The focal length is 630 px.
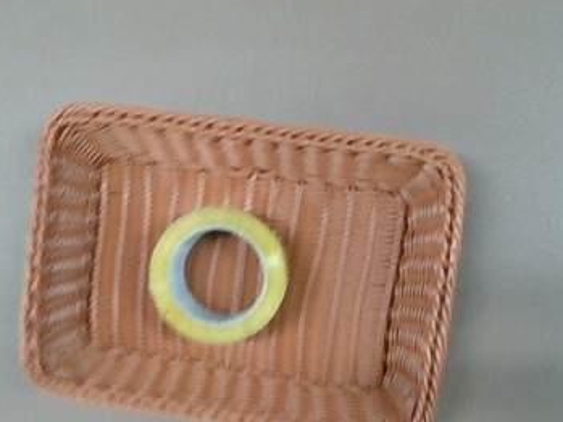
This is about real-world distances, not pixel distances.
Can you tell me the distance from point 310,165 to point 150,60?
0.580ft

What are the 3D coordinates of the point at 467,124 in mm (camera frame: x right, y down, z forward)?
(156, -72, 549)

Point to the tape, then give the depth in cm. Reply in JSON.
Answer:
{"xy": [216, 276], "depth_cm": 55.7}

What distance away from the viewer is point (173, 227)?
529mm

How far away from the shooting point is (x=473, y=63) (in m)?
0.550

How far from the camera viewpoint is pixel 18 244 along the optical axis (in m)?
0.573

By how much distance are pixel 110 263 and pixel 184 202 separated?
0.292 feet

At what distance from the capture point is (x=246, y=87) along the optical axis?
0.564 m

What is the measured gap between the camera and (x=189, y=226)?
0.527m

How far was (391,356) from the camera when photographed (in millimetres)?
536

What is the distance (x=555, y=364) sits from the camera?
0.534 metres

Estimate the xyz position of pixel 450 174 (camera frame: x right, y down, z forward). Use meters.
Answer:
(0.128, -0.026, 0.488)

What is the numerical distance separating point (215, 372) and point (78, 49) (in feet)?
1.049

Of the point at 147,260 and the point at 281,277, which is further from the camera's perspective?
the point at 147,260

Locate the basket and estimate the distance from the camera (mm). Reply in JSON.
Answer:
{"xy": [437, 302], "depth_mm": 484}

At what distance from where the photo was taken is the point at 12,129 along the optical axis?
57.8 cm

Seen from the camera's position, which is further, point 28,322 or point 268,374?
point 268,374

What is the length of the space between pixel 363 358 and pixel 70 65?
0.374 m
